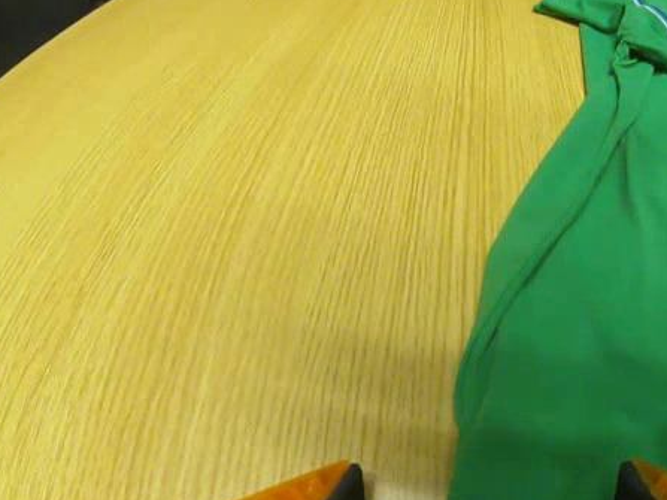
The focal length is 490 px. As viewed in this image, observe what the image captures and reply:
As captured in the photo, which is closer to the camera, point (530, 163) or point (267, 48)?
point (530, 163)

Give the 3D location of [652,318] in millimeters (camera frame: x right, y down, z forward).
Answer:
(114, 30, 144)

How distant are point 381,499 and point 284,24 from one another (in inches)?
14.11

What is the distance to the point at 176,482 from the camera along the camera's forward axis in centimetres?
14.3

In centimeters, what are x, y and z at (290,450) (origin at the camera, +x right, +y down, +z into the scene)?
(-1.9, 7.2, 14.5)

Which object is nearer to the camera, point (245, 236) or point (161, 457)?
point (161, 457)

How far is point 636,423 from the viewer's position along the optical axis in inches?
4.84

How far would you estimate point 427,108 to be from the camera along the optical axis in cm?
24.5

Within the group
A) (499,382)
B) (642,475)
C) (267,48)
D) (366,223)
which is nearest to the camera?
(642,475)

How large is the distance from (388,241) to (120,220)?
0.14 m

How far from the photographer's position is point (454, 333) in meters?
0.16

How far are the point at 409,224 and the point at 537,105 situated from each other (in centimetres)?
12.0

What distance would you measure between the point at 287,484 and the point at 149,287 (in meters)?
0.11

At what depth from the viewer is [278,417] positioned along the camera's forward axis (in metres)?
0.15

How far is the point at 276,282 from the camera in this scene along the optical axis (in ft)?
0.62

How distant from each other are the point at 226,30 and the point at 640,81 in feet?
1.04

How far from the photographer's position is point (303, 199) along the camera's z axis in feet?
0.71

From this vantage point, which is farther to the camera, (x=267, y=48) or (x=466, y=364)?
(x=267, y=48)

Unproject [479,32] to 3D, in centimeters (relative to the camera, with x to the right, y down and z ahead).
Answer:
(9.3, -17.9, 30.0)

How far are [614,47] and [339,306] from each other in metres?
0.28

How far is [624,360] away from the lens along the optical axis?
0.450 ft

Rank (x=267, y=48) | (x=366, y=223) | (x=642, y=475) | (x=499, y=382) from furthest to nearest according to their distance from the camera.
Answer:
(x=267, y=48) > (x=366, y=223) > (x=499, y=382) > (x=642, y=475)

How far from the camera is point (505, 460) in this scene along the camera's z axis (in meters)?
0.13
